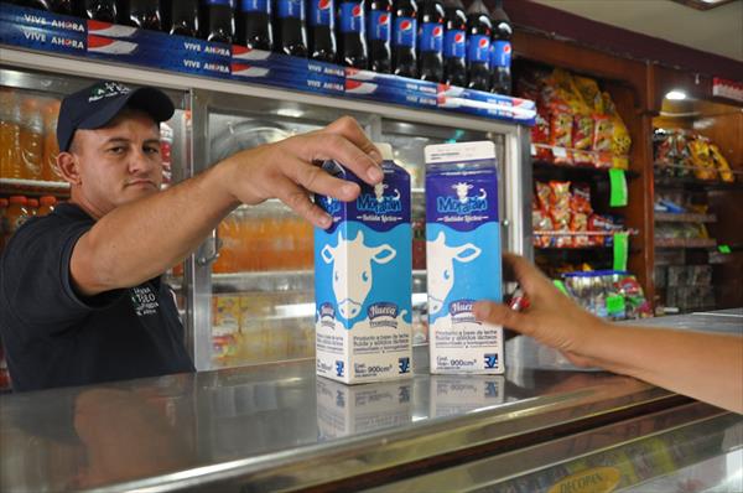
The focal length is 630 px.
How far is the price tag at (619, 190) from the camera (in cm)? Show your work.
Edges: (617, 168), (619, 207)
True size ≈ 23.8 cm
Size in the image = √((619 - 617)² + (207 - 168)²) = 39 px
Depth = focal length × true size / size in the image = 630 × 23.8 / 39 = 384.5 cm
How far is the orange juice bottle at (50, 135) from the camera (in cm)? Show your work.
Edges: (50, 99), (52, 181)
True size ≈ 29.9 cm
Size in the image = √((52 - 50)² + (181 - 99)²) = 82 px
Depth = focal length × true size / size in the image = 630 × 29.9 / 82 = 229.7 cm
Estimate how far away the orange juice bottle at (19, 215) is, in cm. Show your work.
Edges: (10, 196), (15, 230)
True size ≈ 12.2 cm
Size in the image = √((15 - 10)² + (230 - 196)²) = 34 px
Depth = focal length × true size / size in the image = 630 × 12.2 / 34 = 226.1 cm
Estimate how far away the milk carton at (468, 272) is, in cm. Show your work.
Edges: (461, 142), (465, 375)
True size ≈ 28.2 cm
Size in the image = √((465 - 461)² + (375 - 142)²) = 233 px
Depth = focal length × true size / size in the image = 630 × 28.2 / 233 = 76.2 cm
